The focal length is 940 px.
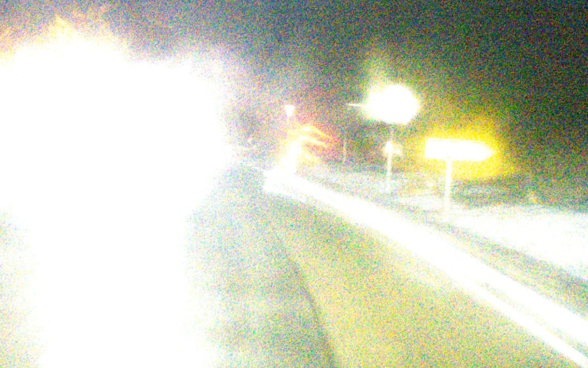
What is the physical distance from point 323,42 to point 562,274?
13898 mm

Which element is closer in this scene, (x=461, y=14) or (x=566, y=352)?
(x=566, y=352)

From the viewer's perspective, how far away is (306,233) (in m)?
14.8

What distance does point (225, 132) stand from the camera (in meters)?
77.4

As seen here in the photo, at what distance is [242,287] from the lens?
965cm

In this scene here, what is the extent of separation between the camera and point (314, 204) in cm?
2008

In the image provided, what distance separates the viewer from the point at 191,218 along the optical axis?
680 inches

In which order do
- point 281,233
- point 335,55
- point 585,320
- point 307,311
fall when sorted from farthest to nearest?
1. point 335,55
2. point 281,233
3. point 307,311
4. point 585,320

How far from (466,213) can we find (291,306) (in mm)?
15184

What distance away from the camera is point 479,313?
321 inches

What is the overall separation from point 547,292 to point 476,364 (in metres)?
2.78

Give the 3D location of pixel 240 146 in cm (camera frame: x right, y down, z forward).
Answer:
(-443, -298, 7731)

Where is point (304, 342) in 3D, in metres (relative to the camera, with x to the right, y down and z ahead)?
(0.08, 1.12, 7.04)

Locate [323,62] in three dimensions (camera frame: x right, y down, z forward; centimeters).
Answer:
(73, -292, 2355)

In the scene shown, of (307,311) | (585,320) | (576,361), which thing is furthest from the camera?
(307,311)

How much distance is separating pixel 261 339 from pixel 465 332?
1628 mm

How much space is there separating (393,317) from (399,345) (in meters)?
1.19

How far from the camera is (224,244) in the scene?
1321 centimetres

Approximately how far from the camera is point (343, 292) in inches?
371

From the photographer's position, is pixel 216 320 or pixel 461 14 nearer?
pixel 216 320

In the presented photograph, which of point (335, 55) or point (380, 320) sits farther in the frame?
point (335, 55)

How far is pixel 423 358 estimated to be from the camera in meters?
6.69

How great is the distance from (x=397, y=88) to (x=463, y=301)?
14853 mm
